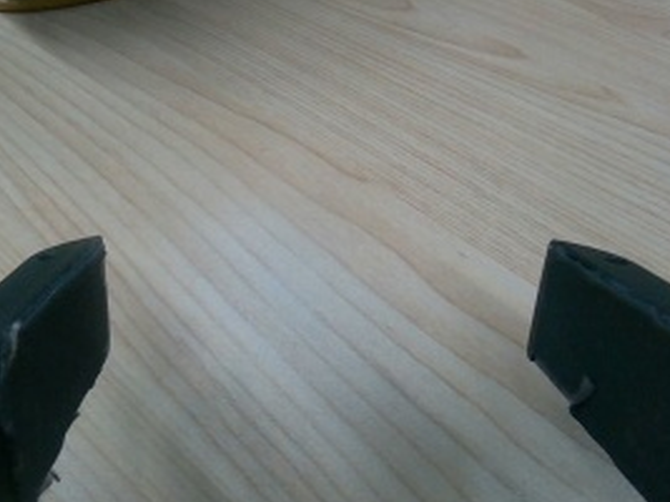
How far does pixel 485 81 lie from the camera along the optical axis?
0.663 feet

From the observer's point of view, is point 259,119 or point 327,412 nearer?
point 327,412

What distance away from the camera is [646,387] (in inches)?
3.02

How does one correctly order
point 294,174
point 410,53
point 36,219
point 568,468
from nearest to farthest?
point 568,468 < point 36,219 < point 294,174 < point 410,53

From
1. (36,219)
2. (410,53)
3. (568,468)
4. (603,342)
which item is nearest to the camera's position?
(603,342)

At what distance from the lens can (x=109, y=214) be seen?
0.146 meters

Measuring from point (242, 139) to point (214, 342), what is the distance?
0.238 ft

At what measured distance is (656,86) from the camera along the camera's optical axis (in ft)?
0.683

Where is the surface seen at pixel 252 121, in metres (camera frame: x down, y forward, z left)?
(-0.042, 0.176, 0.027)

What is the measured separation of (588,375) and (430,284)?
0.059 metres

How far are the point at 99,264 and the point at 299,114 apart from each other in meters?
0.109

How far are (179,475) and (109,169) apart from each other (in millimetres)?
93

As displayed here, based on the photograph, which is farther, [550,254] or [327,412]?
[327,412]

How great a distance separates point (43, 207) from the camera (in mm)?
145

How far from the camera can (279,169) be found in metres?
0.164

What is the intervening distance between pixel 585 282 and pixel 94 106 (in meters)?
0.156

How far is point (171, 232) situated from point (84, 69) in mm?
86

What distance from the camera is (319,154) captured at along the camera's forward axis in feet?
0.557

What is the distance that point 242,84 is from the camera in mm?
189

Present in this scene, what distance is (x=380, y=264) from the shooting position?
14.6 cm

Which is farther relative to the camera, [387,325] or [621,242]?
[621,242]

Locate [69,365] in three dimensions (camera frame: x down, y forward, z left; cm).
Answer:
(1.7, 7.6, 3.9)

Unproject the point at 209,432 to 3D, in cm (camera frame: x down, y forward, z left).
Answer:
(3.9, 11.3, 2.7)
